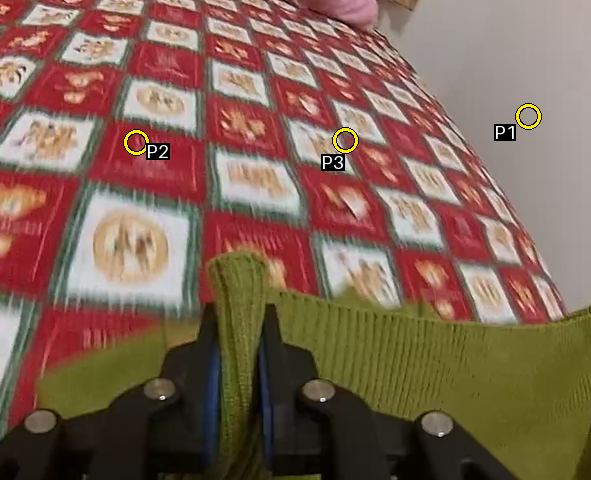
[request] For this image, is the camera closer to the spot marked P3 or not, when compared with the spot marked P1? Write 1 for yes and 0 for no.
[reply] 1
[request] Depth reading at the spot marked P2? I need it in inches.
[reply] 12.0 in
